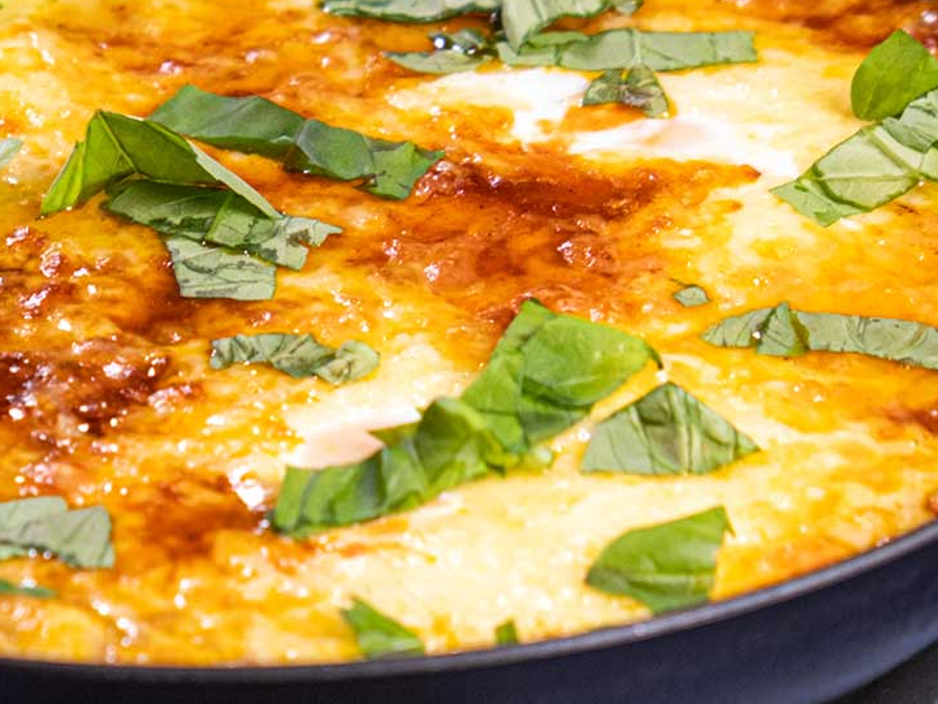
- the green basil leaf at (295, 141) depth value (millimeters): 518
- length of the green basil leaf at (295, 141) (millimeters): 39
